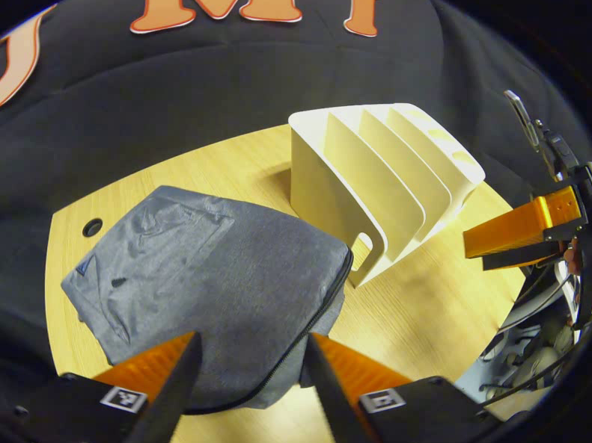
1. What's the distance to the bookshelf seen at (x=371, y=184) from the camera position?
365 mm
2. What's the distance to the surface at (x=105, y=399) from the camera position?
38 mm
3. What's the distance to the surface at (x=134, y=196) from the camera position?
452 mm
